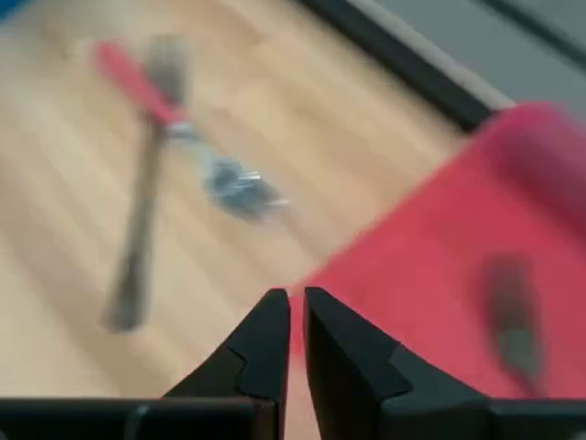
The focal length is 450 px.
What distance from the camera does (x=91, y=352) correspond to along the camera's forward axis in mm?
258

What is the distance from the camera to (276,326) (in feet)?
0.27

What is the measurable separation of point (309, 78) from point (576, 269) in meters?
0.21

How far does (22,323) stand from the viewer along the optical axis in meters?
0.26

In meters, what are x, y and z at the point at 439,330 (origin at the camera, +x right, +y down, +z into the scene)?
(0.084, 0.064, 0.268)

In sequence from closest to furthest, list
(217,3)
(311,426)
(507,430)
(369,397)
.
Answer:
1. (507,430)
2. (369,397)
3. (311,426)
4. (217,3)

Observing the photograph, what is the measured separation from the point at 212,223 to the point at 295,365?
4.01 inches

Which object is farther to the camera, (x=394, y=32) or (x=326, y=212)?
(x=394, y=32)

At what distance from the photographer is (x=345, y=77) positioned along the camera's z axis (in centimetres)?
33.1

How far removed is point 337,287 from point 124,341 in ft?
0.43

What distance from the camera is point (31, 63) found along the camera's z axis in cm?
33.1

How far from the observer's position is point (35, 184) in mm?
296

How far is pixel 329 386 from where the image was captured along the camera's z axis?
0.09m

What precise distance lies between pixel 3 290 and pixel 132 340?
3.62 inches

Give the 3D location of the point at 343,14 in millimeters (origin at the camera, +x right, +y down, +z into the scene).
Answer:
(36, -149, 334)

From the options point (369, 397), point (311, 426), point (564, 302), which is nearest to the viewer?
point (369, 397)

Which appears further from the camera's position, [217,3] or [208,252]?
[217,3]

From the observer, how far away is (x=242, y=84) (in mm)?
327

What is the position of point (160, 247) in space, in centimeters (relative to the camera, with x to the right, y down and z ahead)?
(-8.5, 1.7, 28.2)

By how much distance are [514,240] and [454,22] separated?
17.3cm

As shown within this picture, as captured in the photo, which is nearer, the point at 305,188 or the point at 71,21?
the point at 305,188

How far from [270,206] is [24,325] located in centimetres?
16.9

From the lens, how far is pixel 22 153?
0.996 ft
